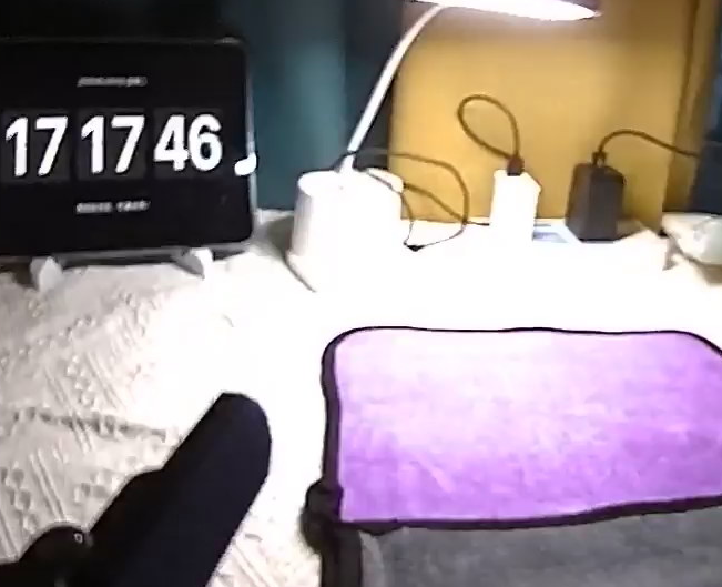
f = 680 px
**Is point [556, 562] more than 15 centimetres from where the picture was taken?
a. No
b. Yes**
b.

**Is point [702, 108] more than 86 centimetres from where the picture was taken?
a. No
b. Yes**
a.

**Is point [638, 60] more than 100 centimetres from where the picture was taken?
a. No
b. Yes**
a.

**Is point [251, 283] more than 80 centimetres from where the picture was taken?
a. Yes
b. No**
b.

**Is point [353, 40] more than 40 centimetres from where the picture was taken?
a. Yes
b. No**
a.

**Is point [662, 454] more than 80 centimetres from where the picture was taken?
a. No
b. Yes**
a.

